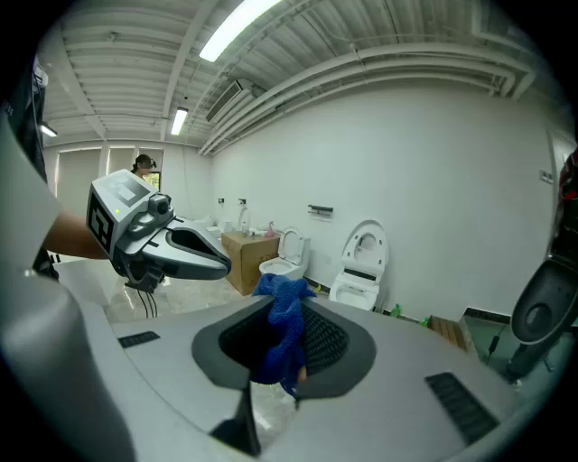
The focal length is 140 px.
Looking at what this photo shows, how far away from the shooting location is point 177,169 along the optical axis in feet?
10.774

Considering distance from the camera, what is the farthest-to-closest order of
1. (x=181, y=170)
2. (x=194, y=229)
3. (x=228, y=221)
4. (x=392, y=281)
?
(x=181, y=170), (x=228, y=221), (x=392, y=281), (x=194, y=229)

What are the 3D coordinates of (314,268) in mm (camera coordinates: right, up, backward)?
(354, -522, -1808)

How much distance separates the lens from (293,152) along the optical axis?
1847mm

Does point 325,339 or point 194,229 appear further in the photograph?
point 194,229

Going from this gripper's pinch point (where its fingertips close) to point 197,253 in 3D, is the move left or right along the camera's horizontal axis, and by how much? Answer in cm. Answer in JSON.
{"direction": "left", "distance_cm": 10.3}

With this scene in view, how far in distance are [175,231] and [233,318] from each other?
0.164 metres

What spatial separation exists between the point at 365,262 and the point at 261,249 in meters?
1.141

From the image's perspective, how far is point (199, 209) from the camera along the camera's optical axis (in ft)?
13.013

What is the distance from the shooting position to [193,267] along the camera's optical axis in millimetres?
133

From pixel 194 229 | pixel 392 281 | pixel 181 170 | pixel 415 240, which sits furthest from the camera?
pixel 181 170

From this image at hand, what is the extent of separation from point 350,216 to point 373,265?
0.575 m

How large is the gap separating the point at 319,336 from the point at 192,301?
1797 millimetres

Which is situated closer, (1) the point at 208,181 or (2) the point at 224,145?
(2) the point at 224,145

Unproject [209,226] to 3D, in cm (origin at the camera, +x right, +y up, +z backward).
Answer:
(-219.9, 11.6, -351.8)

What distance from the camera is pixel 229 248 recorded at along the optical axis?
61.48 inches

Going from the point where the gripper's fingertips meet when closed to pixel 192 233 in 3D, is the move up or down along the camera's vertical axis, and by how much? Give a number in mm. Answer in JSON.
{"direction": "up", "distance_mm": 49}

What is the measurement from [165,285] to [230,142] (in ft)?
10.906

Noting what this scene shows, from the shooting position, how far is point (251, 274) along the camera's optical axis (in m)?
1.546

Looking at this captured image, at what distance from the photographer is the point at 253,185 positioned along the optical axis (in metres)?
2.544

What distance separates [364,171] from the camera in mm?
1279

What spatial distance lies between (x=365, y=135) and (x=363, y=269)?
4.641ft

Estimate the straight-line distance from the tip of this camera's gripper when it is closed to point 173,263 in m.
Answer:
0.120

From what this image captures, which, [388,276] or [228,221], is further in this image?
[228,221]

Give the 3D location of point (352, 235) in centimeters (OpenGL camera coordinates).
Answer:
(64.3, -4.9, -130.3)

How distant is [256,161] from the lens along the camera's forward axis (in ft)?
7.982

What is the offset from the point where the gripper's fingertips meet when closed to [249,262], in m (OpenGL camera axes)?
(-0.434, -0.309, -1.388)
